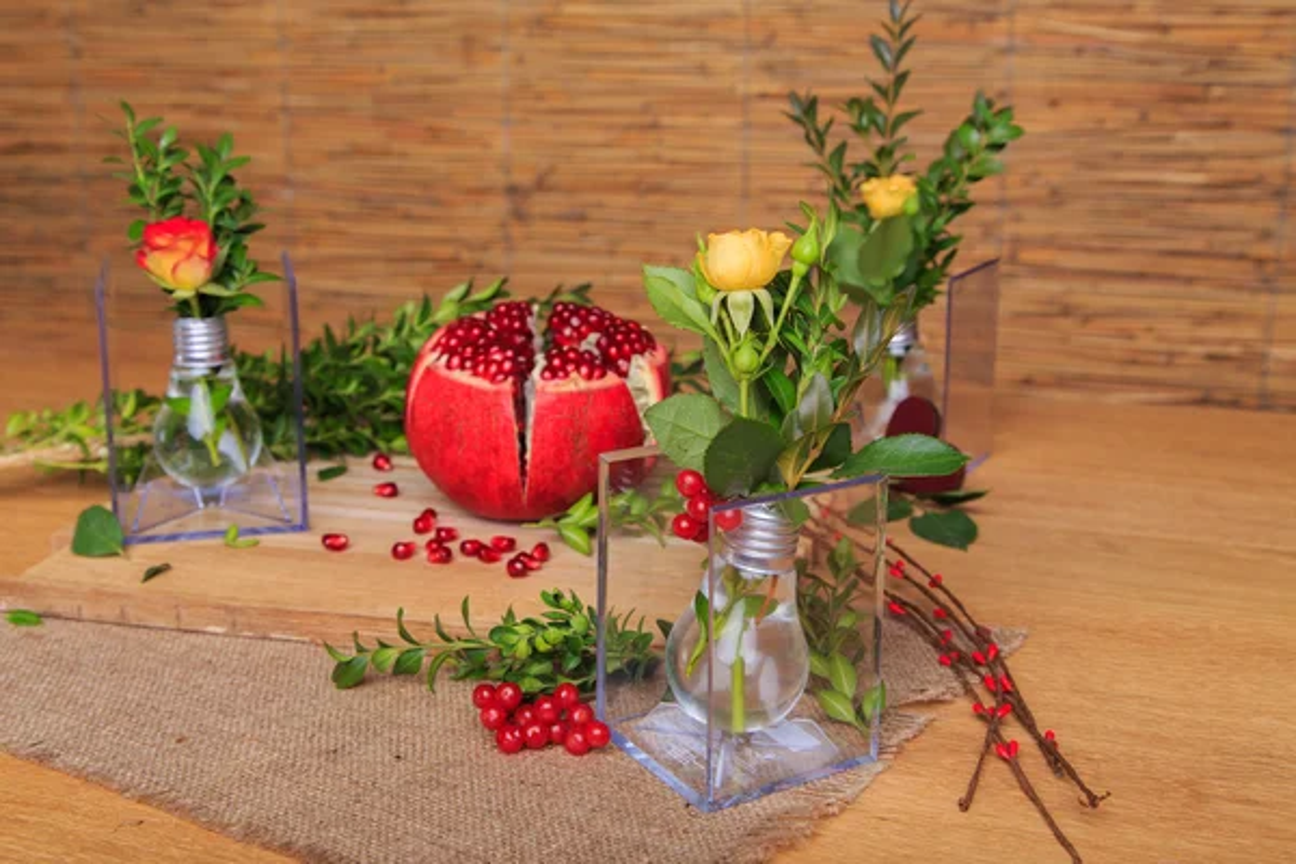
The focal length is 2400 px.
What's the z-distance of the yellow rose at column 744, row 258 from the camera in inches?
36.1 inches
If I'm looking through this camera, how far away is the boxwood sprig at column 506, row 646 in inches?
41.2 inches
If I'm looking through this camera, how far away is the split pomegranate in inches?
48.6 inches
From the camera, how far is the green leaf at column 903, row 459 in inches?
37.3 inches
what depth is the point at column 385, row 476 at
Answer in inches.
53.8 inches
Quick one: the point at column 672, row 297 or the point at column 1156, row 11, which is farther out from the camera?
the point at column 1156, row 11
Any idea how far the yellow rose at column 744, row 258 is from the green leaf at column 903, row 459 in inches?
4.1 inches
